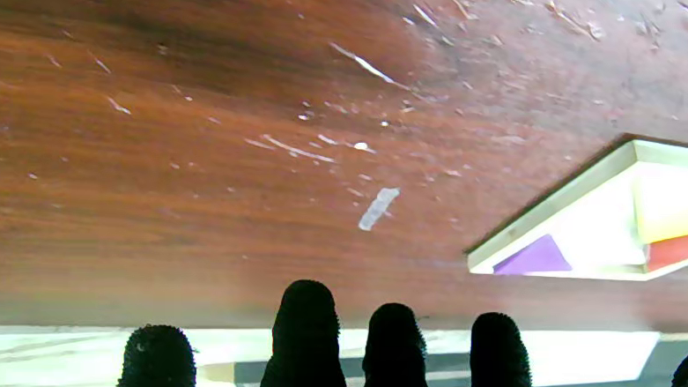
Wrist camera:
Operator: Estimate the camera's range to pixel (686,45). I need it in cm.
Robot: It's 14.7 centimeters away.
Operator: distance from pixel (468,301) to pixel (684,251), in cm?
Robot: About 21.3 centimeters apart.
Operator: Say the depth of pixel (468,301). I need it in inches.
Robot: 18.7 inches, roughly.
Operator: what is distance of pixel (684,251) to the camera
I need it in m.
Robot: Estimated at 0.306 meters.
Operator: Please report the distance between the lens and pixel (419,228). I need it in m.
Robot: Close to 0.292 meters.
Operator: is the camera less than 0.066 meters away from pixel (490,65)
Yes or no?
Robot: No.
